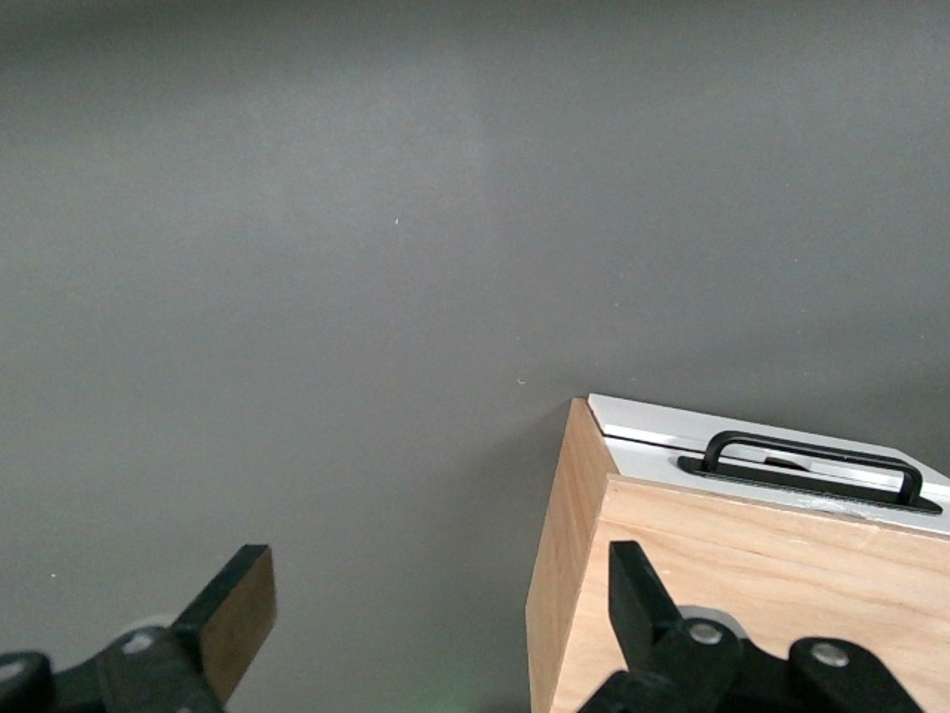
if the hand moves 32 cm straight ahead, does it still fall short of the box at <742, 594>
Nope.
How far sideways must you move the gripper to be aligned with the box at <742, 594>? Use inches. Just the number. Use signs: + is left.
-7.8
